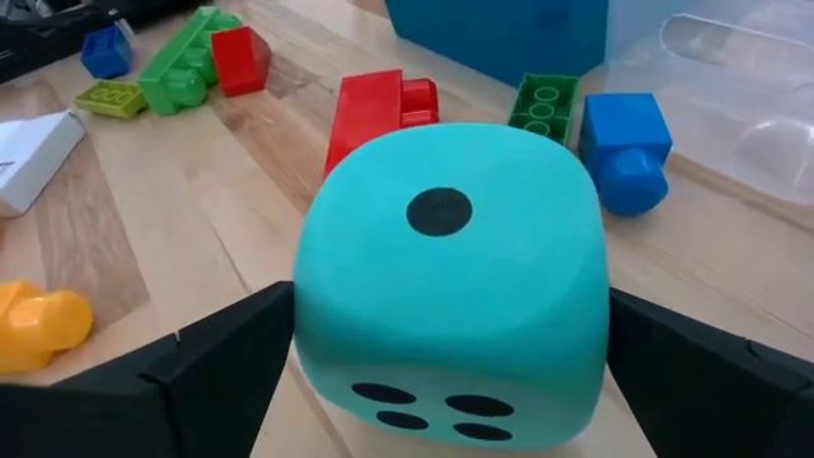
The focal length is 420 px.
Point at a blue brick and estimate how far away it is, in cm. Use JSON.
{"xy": [625, 150], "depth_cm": 18.6}
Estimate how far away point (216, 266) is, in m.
0.22
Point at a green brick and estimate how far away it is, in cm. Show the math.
Pixel: (544, 103)
Edges: (517, 99), (573, 111)
Size in pixels = √((573 − 517)² + (111 − 99)²) = 57 px
Real size ≈ 3.2 cm
Distance from the camera = focal length × real size ÷ size in pixels = 420 × 3.2 ÷ 57 = 23.6 cm
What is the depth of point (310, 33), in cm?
38.8
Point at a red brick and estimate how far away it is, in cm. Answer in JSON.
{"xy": [379, 108], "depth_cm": 23.2}
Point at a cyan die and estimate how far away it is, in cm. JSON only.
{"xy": [448, 286], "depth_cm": 8.7}
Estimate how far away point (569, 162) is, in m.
0.10
